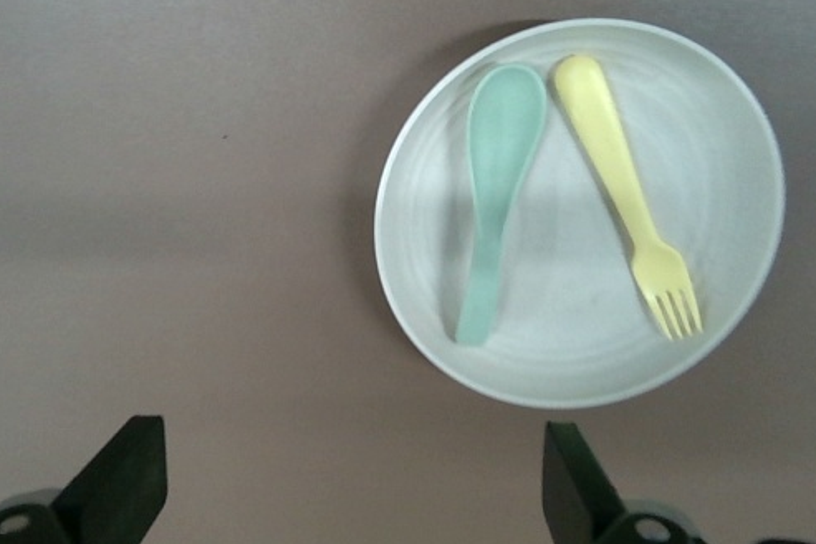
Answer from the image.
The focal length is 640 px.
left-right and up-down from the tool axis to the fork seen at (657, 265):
Right by 148 mm / up by 21 mm.
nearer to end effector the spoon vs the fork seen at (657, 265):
The spoon.
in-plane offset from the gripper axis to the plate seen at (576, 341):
Right by 111 mm / down by 25 mm.
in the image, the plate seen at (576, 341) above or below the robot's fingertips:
Above.
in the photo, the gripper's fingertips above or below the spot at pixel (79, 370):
Below.
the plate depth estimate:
356 mm.
